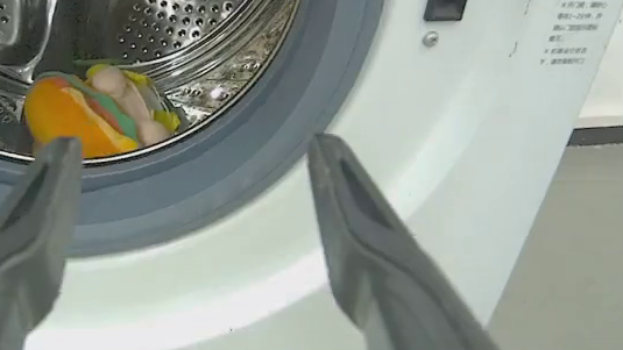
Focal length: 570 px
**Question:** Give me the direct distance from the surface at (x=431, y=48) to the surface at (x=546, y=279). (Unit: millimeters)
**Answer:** 630 mm

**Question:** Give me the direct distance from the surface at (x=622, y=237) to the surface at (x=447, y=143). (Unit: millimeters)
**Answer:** 721 mm

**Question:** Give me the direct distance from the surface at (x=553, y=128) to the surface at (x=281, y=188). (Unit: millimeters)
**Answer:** 170 mm

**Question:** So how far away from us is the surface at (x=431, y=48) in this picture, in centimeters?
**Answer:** 33.8 cm

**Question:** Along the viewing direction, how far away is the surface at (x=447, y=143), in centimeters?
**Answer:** 36.9 cm

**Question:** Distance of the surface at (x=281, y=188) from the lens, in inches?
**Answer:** 14.6 in

